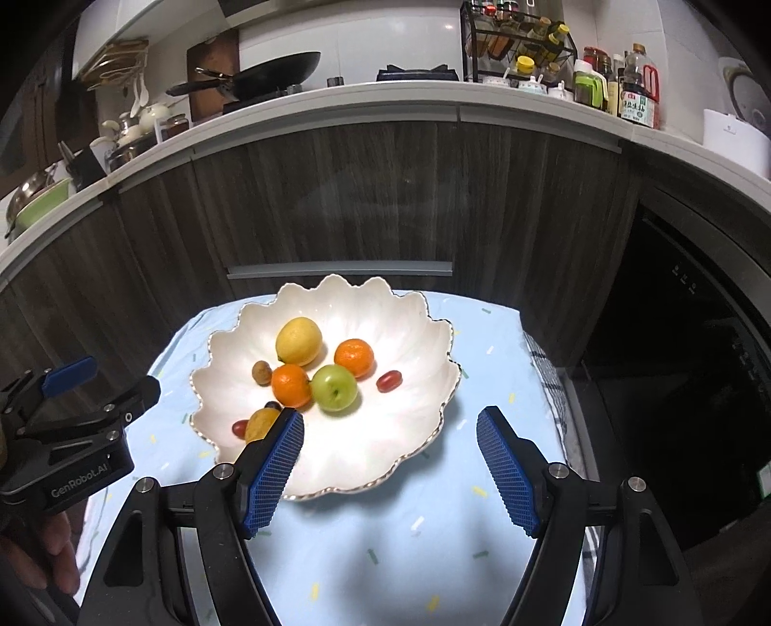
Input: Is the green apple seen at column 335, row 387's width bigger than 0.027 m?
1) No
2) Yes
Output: 2)
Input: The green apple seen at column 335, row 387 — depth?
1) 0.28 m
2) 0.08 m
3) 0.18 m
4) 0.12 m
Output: 1)
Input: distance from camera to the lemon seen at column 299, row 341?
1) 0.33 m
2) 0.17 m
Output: 1)
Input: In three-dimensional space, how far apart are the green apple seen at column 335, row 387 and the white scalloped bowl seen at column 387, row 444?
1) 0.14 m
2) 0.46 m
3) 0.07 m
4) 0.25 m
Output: 3)
